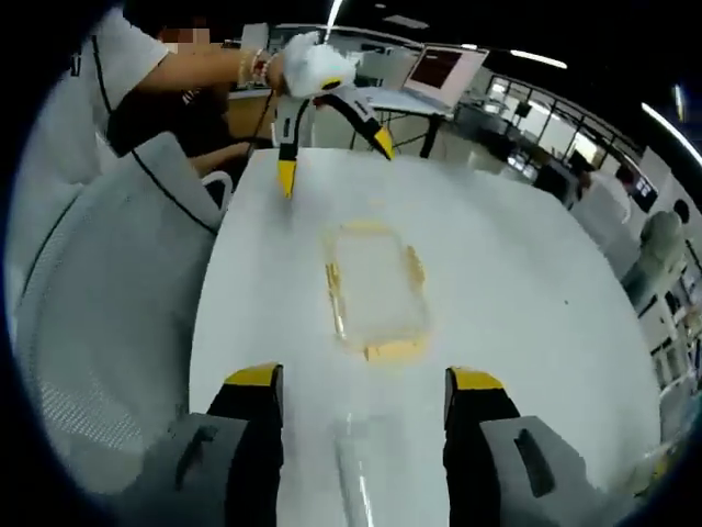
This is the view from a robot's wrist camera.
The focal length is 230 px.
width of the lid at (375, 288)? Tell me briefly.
12 centimeters wide.

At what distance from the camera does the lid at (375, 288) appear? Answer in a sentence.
It's about 28 centimeters away.

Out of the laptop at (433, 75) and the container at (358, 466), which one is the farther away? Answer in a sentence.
My answer is the laptop.

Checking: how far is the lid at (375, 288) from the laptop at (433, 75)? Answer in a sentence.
They're about 72 centimeters apart.

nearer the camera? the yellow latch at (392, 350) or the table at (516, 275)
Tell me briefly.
The yellow latch, I think.

